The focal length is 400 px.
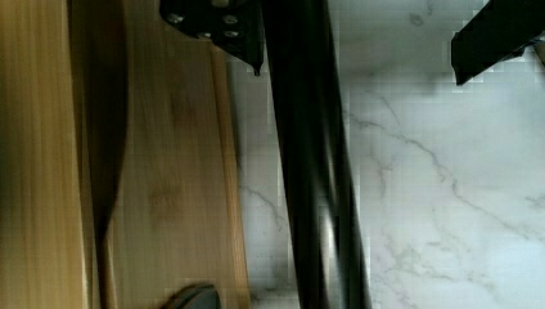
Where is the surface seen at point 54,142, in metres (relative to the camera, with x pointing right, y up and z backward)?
(-0.050, 0.002, -0.089)

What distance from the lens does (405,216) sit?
0.655ft

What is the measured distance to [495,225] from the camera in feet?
0.629

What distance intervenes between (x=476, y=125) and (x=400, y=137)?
0.036 m

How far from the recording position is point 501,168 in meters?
0.192

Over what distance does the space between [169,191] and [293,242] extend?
0.154 feet

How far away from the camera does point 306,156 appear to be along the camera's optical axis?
11.5cm

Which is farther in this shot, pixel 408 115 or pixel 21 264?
pixel 408 115

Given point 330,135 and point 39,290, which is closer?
point 39,290

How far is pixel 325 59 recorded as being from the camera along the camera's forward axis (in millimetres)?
118

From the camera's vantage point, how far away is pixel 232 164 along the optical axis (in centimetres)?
20.2

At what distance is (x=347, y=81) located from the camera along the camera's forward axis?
20.9 centimetres

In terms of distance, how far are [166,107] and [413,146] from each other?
12.4 centimetres

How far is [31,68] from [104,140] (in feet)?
0.075

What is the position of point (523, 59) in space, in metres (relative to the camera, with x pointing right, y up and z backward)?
(0.119, 0.044, -0.193)

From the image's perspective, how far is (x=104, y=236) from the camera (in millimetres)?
96

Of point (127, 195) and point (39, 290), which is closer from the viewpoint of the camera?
point (39, 290)

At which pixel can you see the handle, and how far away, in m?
(315, 160), 0.114 m
